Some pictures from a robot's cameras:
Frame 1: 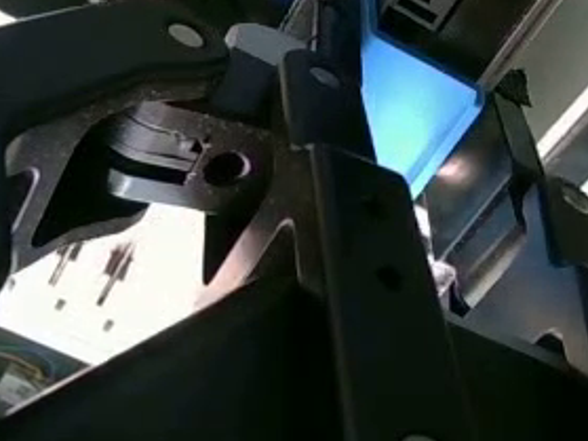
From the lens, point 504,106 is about fourteen centimetres away.
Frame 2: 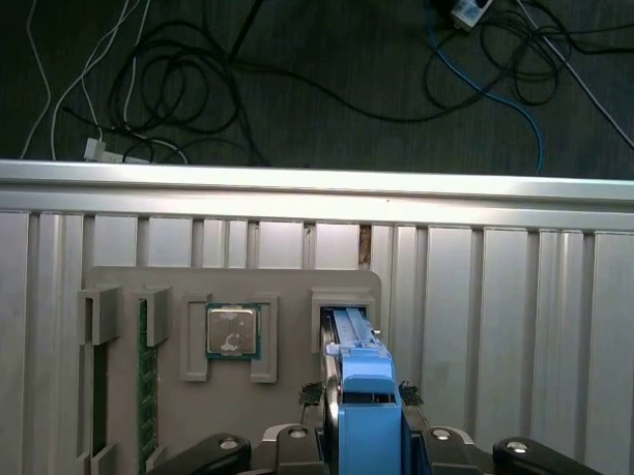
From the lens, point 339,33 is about one hundred eleven centimetres away.
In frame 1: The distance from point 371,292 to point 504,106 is seven centimetres.
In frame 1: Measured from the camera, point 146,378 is seven centimetres away.
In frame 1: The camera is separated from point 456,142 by fifteen centimetres.
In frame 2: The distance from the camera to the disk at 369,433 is thirteen centimetres.
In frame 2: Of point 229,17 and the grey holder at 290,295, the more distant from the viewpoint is point 229,17.
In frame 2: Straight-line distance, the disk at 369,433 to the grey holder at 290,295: sixteen centimetres.
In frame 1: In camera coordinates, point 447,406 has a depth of seven centimetres.
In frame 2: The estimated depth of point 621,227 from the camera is twenty-nine centimetres.
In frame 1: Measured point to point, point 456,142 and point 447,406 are eight centimetres apart.
